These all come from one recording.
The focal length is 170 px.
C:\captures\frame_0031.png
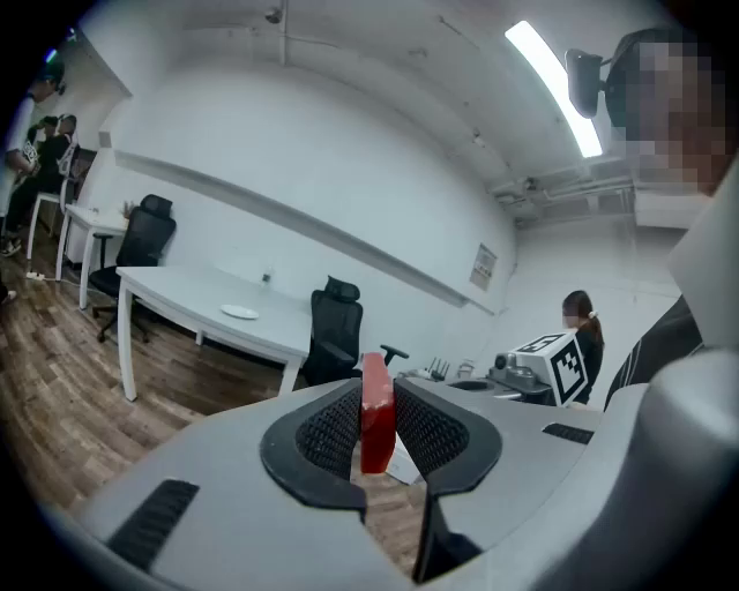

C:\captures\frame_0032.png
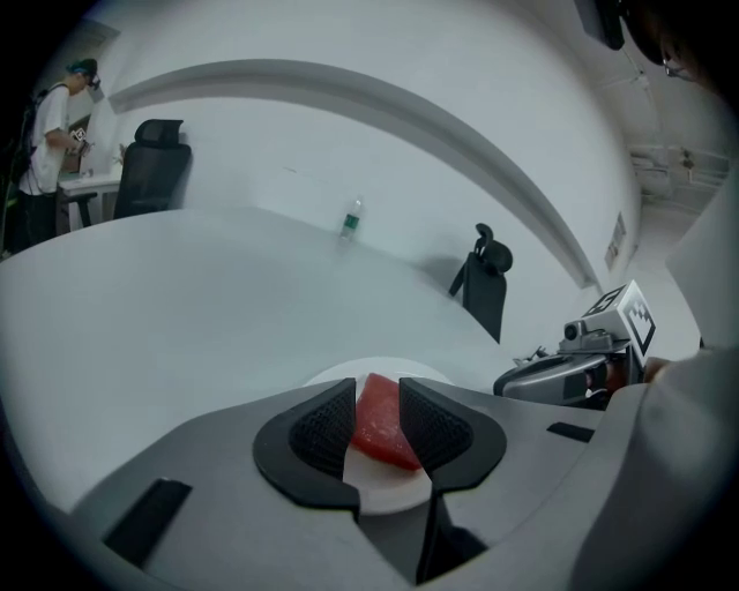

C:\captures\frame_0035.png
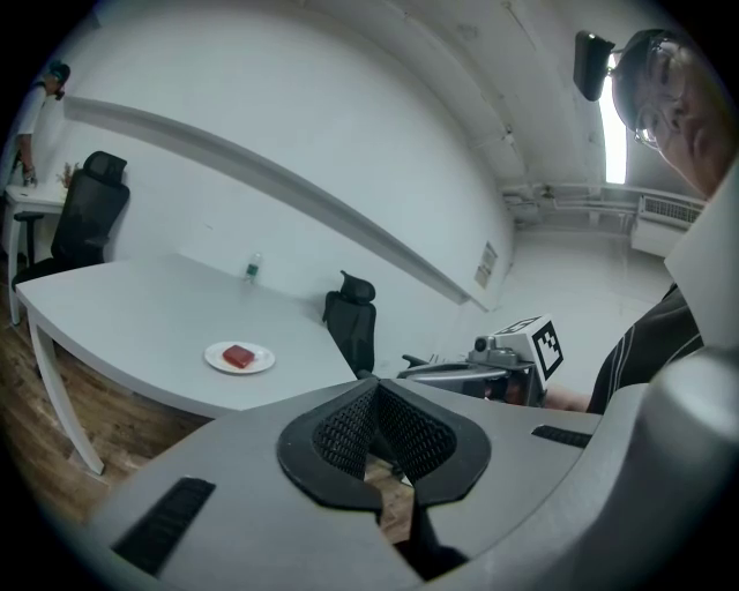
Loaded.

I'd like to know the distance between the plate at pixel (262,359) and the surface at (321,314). 69 cm.
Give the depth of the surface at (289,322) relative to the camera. 72 cm.
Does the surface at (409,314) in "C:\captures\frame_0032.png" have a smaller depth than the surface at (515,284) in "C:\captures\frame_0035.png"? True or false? True.
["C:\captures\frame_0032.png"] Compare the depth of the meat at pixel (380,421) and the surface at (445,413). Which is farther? The meat at pixel (380,421).
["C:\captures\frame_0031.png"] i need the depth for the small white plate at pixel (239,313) 66 cm.
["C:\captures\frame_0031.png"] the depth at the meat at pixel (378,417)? 9 cm.
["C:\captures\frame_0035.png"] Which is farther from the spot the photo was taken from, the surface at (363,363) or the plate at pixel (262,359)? The surface at (363,363).
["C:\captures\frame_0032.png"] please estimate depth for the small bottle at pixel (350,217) 76 cm.
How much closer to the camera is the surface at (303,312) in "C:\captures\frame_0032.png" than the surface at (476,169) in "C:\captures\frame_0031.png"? 154 cm.
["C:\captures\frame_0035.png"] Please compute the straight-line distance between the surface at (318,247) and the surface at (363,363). 84 cm.
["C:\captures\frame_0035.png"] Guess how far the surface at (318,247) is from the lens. 116 cm.
